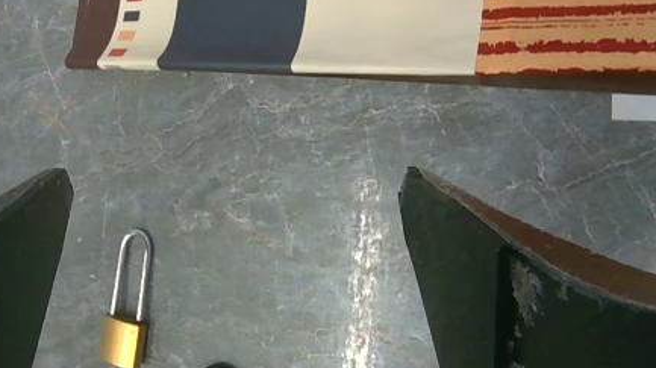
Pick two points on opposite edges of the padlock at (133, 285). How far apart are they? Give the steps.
True size ≈ 8.0 cm
Opposite edges: (120, 367), (142, 231)
Apparent size = √((142 − 120)² + (367 − 231)²) = 138 px
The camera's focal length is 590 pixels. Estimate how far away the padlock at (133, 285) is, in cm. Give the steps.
Depth = focal length × true size / apparent size = 590 × 8.0 / 138 = 34.2 cm
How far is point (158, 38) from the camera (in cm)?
37.4
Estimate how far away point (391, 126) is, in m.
0.288
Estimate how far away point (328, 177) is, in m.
0.303
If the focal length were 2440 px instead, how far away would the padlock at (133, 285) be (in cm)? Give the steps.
Depth = focal length × true size / apparent size = 2440 × 8.0 / 138 = 141.4 cm
